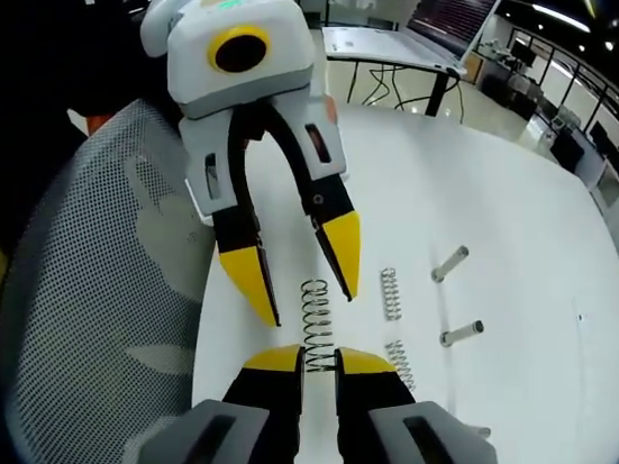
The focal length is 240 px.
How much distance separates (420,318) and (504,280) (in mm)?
150

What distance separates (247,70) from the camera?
9.0 cm

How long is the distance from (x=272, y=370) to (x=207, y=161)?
111 millimetres

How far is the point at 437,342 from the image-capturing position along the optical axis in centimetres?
19.6

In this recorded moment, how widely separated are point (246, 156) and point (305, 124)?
247 mm

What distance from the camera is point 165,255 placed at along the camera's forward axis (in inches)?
8.48

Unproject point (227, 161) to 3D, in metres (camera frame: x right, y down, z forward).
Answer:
(-0.045, -0.039, 0.121)

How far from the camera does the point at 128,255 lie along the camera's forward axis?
0.17 m

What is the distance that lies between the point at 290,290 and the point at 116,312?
0.560ft

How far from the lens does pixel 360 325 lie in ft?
0.69

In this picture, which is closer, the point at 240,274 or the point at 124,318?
the point at 240,274

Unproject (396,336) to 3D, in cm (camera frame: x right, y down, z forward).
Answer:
(8.3, 9.9, 20.2)

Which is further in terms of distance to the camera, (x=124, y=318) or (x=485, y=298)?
(x=485, y=298)

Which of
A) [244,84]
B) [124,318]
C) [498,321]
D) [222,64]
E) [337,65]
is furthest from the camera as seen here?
[337,65]

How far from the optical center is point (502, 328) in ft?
0.65

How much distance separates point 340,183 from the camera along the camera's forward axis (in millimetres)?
127

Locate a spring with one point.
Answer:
(316,320)

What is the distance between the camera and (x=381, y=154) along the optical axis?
0.36 metres
